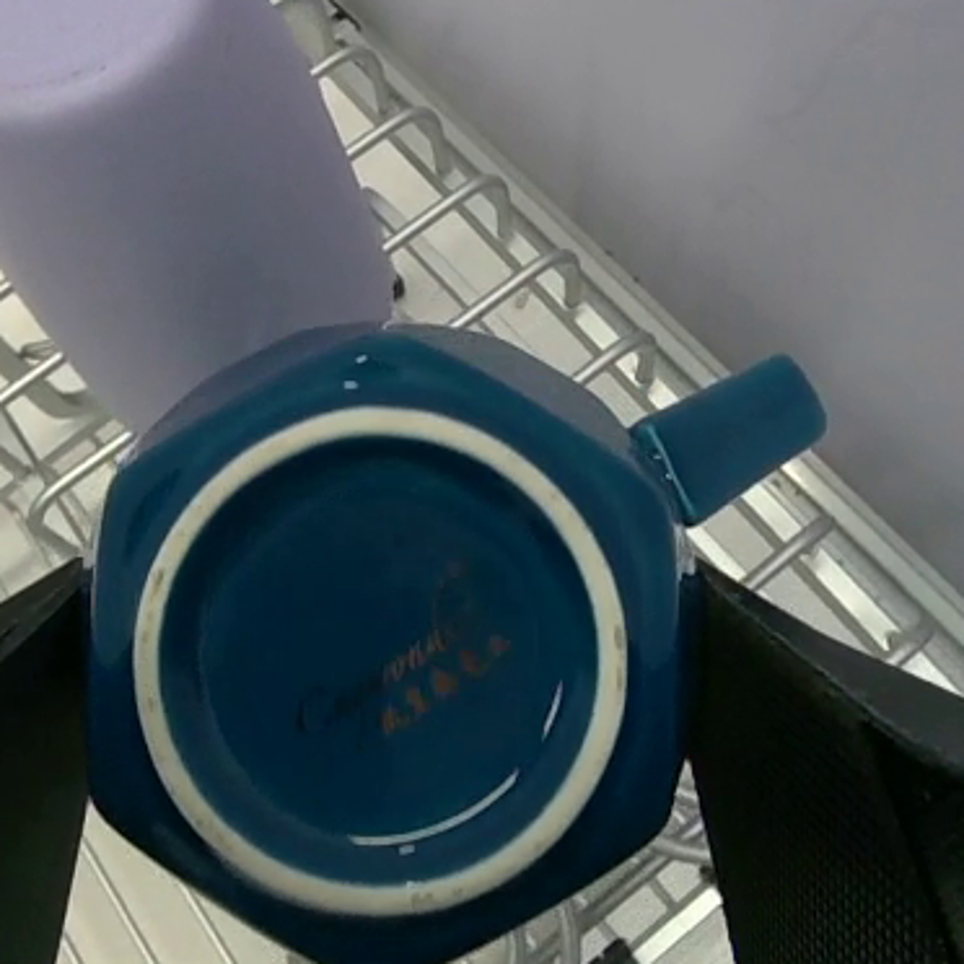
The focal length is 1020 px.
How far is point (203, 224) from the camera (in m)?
0.170
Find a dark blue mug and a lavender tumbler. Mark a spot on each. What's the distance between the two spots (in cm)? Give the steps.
Dark blue mug: at (395, 597), depth ~ 11.8 cm
Lavender tumbler: at (120, 104), depth ~ 14.8 cm
Difference across the image ~ 7.8 cm
Depth difference = 14.8 - 11.8 = 3.0 cm
Straight-line distance = sqrt(difference across the image**2 + depth difference**2) = sqrt(7.8**2 + 3.0**2) = 8.4 cm
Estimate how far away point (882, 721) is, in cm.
8.4
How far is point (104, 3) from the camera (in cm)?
15.0
